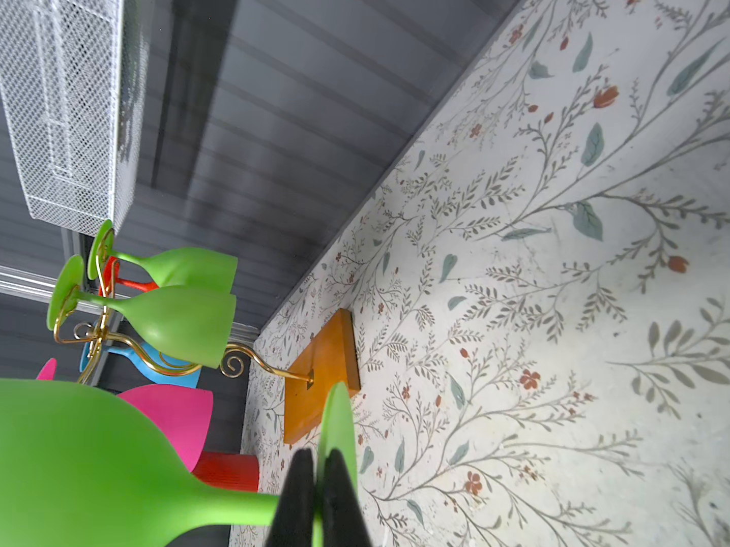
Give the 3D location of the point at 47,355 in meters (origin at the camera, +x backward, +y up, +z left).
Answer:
(-0.698, -0.177, 0.735)

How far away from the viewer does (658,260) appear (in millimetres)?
226

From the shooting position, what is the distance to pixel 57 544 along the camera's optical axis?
3.52 inches

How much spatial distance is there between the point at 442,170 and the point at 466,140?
39 mm

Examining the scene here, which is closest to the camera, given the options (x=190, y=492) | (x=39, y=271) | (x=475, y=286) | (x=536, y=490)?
(x=190, y=492)

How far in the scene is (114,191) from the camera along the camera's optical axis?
0.405 m

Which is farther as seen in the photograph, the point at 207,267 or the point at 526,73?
the point at 207,267

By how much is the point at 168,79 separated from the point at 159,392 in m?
0.380

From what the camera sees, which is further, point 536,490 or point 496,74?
point 496,74

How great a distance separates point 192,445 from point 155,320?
13.0 cm

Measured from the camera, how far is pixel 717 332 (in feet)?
0.649

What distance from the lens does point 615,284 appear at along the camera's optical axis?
0.241 m

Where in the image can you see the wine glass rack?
[102, 334]

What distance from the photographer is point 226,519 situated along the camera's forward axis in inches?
4.25

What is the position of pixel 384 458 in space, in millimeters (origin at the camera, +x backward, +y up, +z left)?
(-377, -187, -18)

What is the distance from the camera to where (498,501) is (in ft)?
0.865

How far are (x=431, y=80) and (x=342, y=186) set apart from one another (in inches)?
8.20

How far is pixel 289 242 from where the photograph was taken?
712mm
